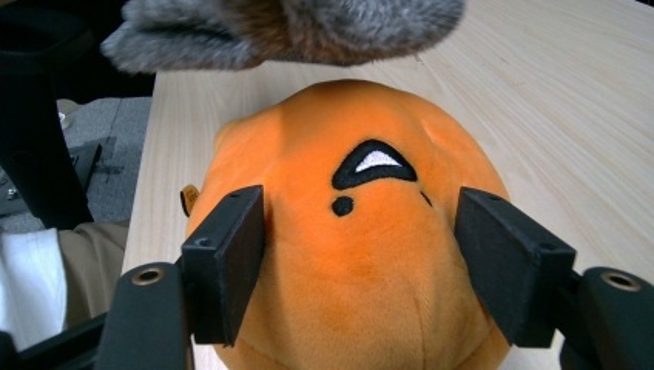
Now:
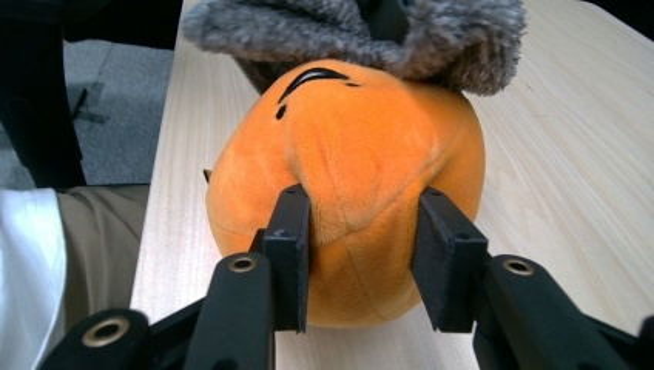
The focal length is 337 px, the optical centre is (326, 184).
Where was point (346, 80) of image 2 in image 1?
moved
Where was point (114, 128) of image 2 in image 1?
[129, 177]
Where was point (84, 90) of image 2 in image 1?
[98, 145]
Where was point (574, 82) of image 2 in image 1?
[550, 48]
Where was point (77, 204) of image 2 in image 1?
[76, 237]
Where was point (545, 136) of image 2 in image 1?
[523, 102]
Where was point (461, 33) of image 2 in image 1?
moved
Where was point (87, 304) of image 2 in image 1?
hidden
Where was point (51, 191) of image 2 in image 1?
[53, 231]
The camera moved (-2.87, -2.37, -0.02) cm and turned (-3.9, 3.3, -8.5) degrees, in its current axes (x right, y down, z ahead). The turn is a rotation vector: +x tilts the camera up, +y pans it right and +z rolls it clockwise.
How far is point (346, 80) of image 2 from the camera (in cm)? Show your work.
In image 1: it moved, so can't triangulate
Depth ≈ 10.2 cm
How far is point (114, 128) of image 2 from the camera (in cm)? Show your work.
In image 1: (129, 177)
Lens distortion: small
Corrected for the turn = (129, 177) rotated by (3.9, -3.3, 8.5) degrees = (106, 122)
Disparity in x = 106 - 114 = -8 px, too small to triangulate
Depth ≈ 114.7 cm
